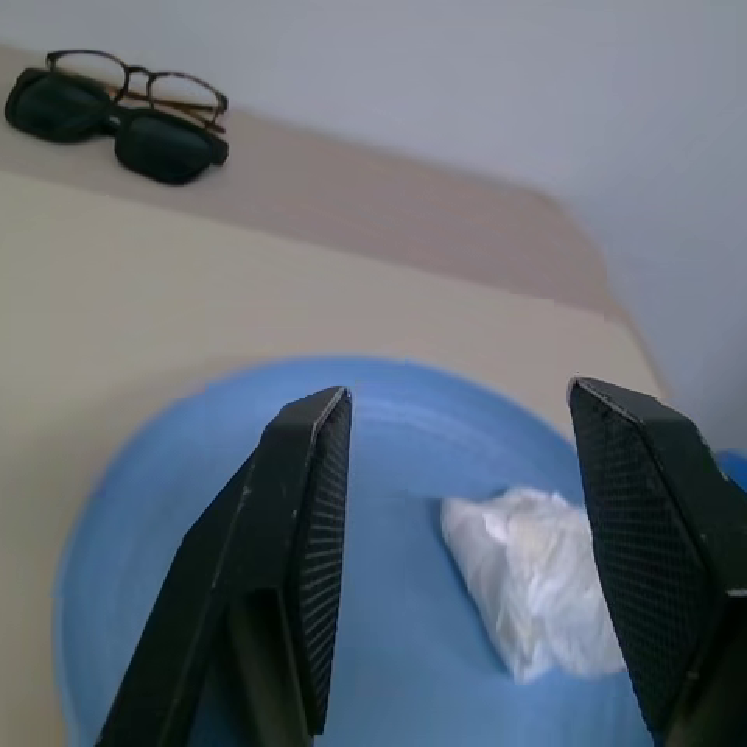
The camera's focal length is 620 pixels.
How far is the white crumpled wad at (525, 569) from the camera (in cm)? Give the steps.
Actual size ≈ 6.6 cm
Opposite edges: (505, 490), (551, 669)
Size in the image = √((551 - 505)² + (669 - 490)²) = 185 px
Distance = focal length · actual size / size in the image = 620 · 6.6 / 185 = 22.1 cm
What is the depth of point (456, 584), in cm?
21.2
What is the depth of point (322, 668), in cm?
7.2
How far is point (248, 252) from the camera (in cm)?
35.9
